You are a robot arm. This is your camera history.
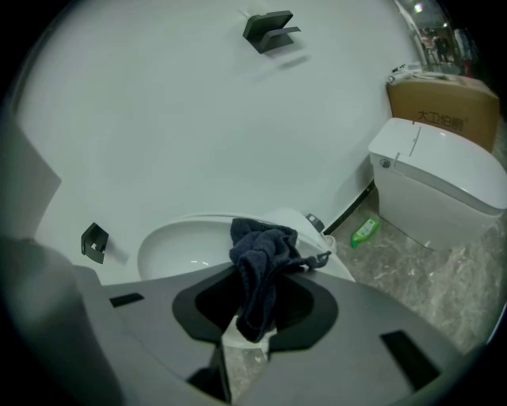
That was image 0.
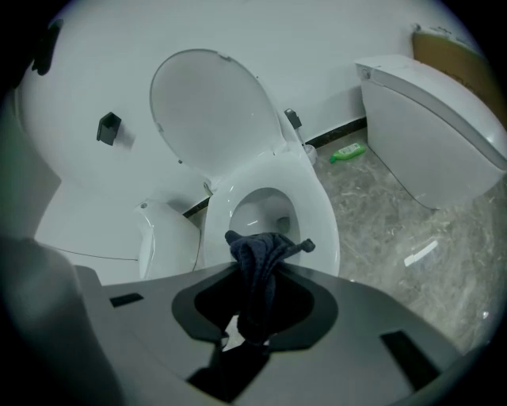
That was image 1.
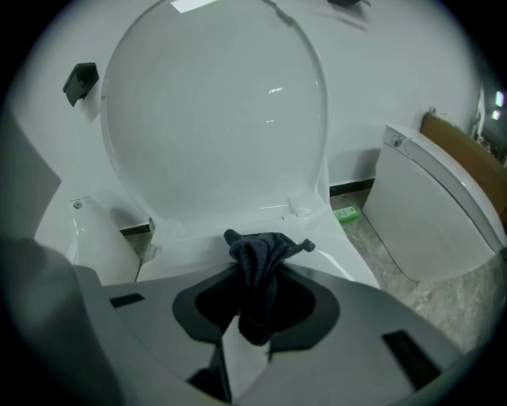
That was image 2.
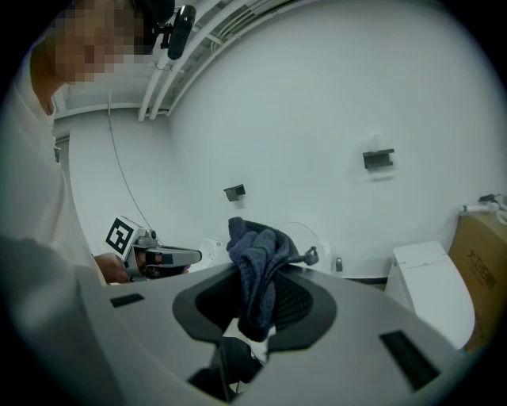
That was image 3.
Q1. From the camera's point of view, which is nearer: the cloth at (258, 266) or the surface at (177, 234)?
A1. the cloth at (258, 266)

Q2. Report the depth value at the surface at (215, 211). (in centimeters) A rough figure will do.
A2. 147 cm

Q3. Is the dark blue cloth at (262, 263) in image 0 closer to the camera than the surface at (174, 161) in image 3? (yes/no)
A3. yes

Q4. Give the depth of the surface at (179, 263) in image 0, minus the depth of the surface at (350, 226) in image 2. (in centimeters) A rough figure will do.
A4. -43 cm

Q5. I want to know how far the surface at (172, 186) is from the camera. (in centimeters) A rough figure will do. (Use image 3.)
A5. 160 cm

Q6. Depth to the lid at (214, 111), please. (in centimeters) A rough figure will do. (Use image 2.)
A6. 12 cm

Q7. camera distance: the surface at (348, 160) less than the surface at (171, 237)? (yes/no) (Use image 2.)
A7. no

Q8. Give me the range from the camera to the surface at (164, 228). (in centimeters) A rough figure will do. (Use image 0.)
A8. 12 cm

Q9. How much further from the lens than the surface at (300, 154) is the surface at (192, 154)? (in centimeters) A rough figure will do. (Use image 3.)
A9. 61 cm

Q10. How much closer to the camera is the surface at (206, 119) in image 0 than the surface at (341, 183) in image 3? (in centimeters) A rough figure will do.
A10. 38 cm

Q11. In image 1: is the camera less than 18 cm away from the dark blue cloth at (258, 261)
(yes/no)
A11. yes

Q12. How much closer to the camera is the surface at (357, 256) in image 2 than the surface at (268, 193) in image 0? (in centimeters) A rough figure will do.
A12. 37 cm

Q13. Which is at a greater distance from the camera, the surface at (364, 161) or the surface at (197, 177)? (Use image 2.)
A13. the surface at (364, 161)

